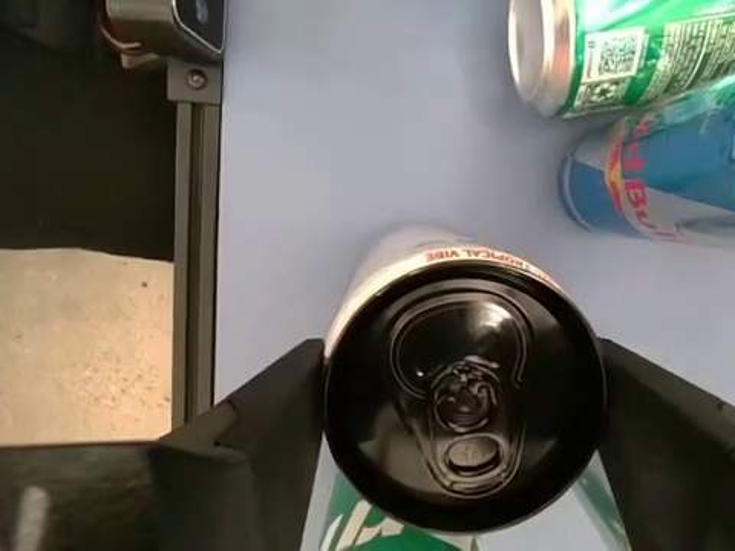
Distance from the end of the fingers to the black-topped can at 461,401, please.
1.6 centimeters
